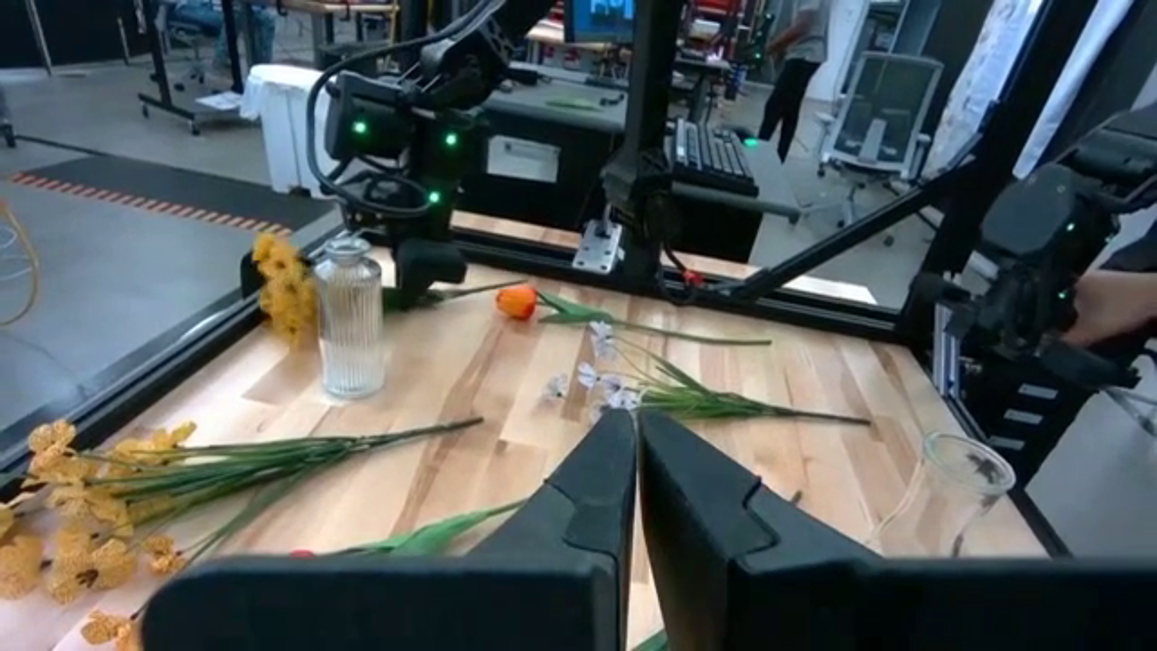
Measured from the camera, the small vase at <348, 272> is 45.9 centimeters away.
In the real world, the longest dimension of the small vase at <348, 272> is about 13.8 centimeters.
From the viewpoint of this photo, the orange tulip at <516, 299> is 65.3 centimeters away.
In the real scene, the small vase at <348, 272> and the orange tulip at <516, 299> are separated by 22.3 centimeters, point to point.
